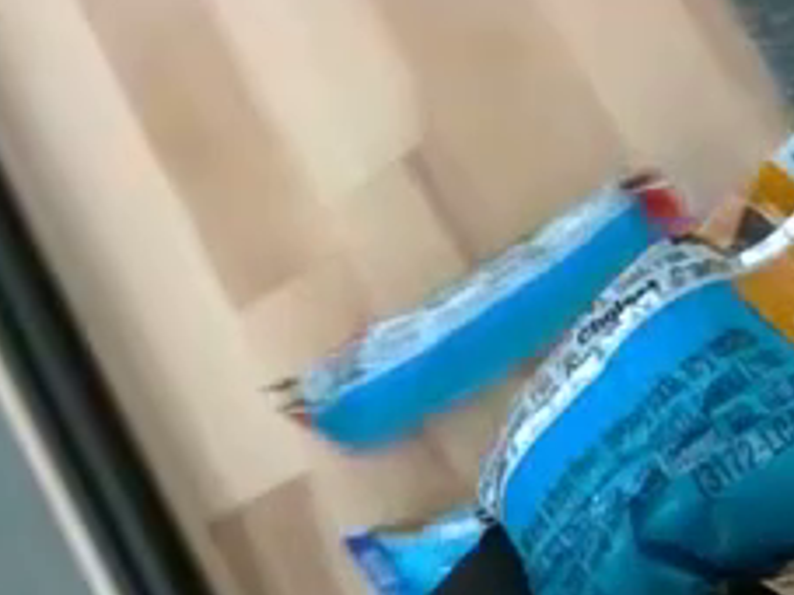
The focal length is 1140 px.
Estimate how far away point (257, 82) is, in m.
0.349
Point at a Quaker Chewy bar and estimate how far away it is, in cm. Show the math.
Position in the image: (428, 355)
Endpoints: (313, 424), (681, 207)
Apparent size = √((681 - 313)² + (424 - 207)²) = 427 px
Real size ≈ 12.0 cm
Distance = focal length · real size / apparent size = 1140 · 12.0 / 427 = 32.0 cm
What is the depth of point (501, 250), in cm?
33.2
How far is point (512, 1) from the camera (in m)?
0.324
